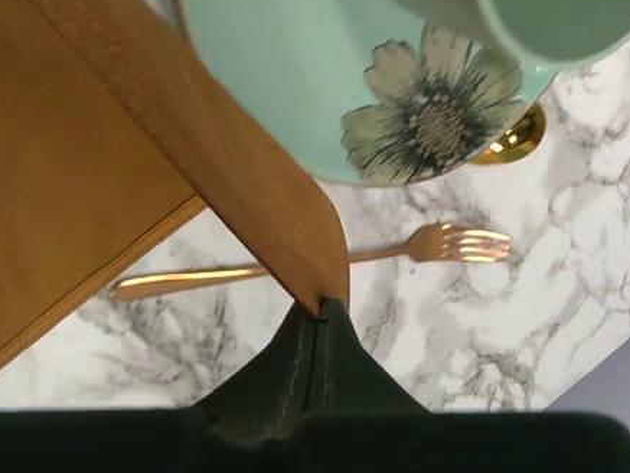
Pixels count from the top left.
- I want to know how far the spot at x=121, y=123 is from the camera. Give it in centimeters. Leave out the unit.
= 22.3
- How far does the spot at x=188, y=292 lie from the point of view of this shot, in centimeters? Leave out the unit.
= 27.3
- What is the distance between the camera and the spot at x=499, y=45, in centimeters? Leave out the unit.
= 14.5
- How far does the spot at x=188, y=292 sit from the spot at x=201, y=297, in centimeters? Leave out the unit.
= 0.8
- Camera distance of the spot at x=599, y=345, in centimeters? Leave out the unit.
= 45.4
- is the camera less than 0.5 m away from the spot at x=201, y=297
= yes
